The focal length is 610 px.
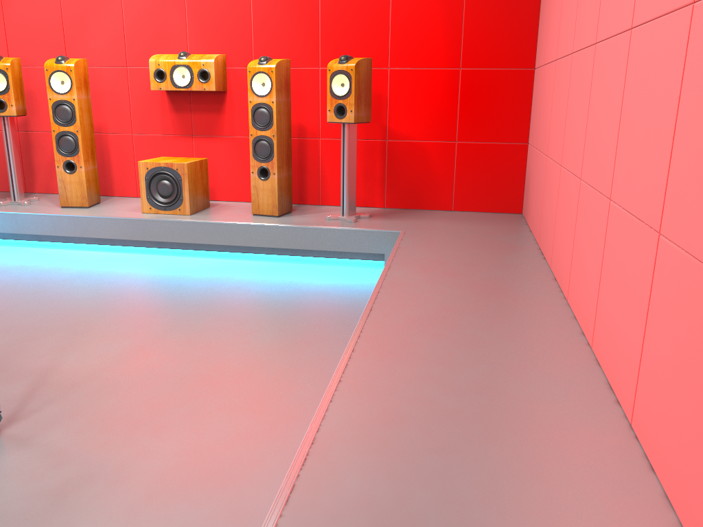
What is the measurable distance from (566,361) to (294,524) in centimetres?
111

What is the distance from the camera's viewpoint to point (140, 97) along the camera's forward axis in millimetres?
4674

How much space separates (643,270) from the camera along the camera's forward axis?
1518 millimetres

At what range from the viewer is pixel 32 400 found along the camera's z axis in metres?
2.15

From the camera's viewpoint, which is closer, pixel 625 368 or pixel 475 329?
pixel 625 368

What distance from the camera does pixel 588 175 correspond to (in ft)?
7.34

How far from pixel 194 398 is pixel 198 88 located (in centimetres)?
282

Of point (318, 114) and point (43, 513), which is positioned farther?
point (318, 114)

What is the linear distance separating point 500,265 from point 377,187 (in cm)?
169

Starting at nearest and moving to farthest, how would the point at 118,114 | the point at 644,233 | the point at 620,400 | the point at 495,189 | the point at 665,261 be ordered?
the point at 665,261 → the point at 644,233 → the point at 620,400 → the point at 495,189 → the point at 118,114

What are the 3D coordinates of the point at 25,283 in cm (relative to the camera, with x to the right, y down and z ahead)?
(-186, 12, 347)

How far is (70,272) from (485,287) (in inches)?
99.0

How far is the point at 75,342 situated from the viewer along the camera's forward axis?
2658 millimetres

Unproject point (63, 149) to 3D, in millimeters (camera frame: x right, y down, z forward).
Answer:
(-2029, -805, 4289)

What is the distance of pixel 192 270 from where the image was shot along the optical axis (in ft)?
12.4

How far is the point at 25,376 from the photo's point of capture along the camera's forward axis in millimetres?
2338

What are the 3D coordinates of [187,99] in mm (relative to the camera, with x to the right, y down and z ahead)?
(-1241, -1246, 4614)

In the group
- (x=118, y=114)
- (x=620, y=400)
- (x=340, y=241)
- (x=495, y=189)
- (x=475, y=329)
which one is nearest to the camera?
(x=620, y=400)

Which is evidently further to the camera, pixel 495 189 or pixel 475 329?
pixel 495 189

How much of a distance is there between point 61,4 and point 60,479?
4091 millimetres

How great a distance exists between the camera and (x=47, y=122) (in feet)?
16.0

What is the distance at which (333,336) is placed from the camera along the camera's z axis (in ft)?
9.07

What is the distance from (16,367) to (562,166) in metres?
2.48
